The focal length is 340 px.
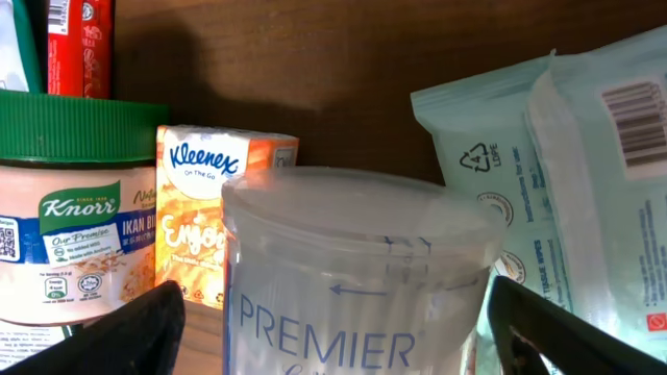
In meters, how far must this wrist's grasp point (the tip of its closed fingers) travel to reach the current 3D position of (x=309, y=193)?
0.033

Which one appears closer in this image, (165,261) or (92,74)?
(165,261)

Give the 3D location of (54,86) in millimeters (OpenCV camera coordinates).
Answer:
(-138, -50, 167)

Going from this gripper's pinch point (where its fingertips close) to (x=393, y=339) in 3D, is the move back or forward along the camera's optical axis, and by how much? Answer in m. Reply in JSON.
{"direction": "back", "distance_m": 0.021}

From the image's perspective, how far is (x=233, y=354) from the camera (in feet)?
0.289

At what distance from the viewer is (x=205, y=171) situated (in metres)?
0.130

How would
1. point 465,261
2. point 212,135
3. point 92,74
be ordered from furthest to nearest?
point 92,74 → point 212,135 → point 465,261

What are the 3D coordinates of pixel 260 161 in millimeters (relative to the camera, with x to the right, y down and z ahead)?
(-26, -9, 127)

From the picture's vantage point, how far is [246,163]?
12.6 cm

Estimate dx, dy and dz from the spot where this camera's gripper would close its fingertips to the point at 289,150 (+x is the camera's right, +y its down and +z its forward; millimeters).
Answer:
(-16, -49, 42)

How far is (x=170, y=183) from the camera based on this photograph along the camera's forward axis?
0.134 metres

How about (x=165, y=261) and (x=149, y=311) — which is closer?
(x=149, y=311)

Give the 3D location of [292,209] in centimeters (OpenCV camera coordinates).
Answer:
(-0.9, 0.6, 8.2)

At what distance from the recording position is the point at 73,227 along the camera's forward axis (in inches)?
4.55

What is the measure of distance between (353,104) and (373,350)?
9.6 centimetres

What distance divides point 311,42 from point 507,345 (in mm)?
127

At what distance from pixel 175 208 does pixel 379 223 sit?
9.1 cm

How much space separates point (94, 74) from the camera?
0.167 metres

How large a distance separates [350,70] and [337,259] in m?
0.092

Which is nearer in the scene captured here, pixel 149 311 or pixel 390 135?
pixel 149 311

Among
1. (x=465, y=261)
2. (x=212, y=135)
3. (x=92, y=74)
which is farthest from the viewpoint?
(x=92, y=74)

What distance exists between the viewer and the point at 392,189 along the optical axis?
11.5 cm

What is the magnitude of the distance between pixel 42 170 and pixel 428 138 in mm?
136

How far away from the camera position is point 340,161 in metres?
0.145

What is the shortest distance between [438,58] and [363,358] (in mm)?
107

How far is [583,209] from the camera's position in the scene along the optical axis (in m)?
0.100

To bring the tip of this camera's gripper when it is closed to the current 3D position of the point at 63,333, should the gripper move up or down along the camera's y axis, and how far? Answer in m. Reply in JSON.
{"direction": "down", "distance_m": 0.019}
